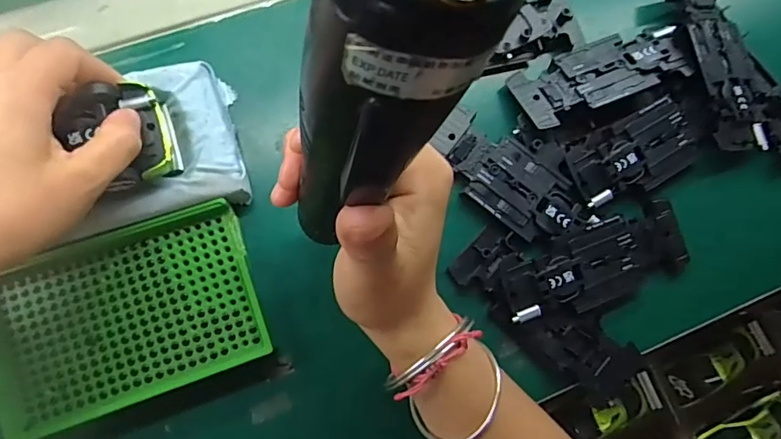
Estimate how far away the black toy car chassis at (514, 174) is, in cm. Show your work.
Edge pixels: (454, 109), (596, 221)
Real size ≈ 11.4 cm
Apparent size = √((596 − 454)² + (221 − 109)²) = 181 px
Focal length ≈ 510 px
Depth = focal length × real size ÷ apparent size = 510 × 11.4 ÷ 181 = 32.1 cm
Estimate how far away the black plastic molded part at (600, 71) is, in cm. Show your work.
Edge pixels: (509, 91), (676, 27)
Real size ≈ 11.7 cm
Apparent size = √((676 − 509)² + (91 − 27)²) = 179 px
Depth = focal length × real size ÷ apparent size = 510 × 11.7 ÷ 179 = 33.3 cm
